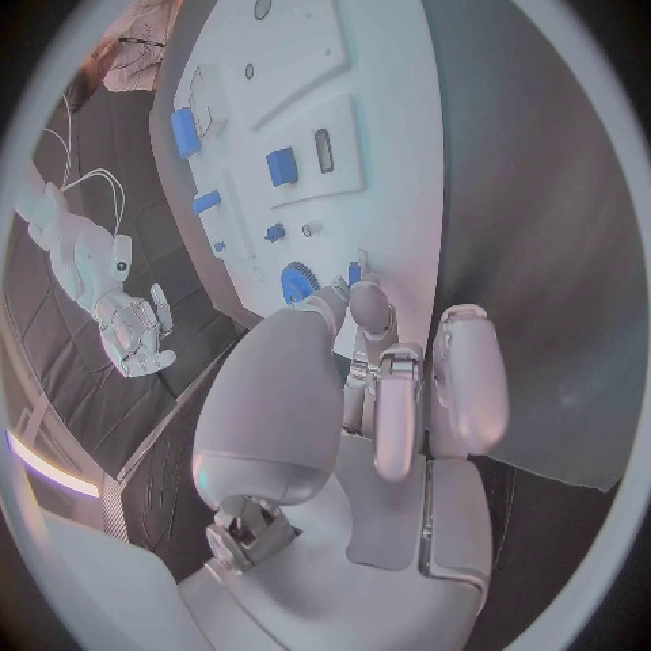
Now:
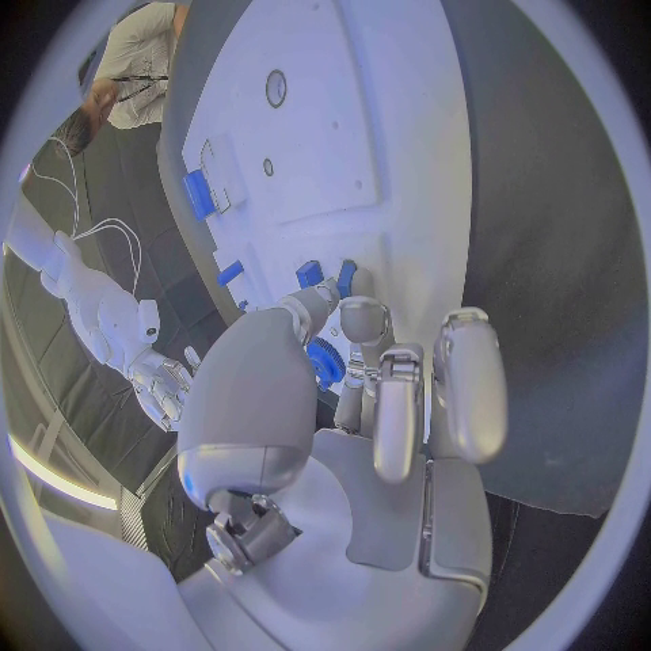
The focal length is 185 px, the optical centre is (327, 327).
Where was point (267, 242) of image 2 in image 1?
[244, 157]
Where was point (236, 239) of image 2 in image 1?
[216, 170]
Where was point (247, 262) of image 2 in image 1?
[224, 190]
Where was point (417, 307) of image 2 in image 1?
[395, 173]
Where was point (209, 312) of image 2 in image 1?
[194, 290]
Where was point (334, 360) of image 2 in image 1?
[308, 282]
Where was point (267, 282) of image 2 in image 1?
[243, 209]
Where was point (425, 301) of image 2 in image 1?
[403, 162]
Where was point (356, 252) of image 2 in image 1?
[326, 123]
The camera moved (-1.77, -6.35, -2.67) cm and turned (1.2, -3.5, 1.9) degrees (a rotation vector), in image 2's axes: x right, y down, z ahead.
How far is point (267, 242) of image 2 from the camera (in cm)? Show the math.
Same point in image 1: (244, 157)
Lens distortion: too large to triangulate
Depth by eye ≈ 18.9 cm
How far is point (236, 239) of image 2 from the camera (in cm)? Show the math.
Same point in image 1: (216, 170)
Lens distortion: too large to triangulate
Depth by eye ≈ 23.2 cm
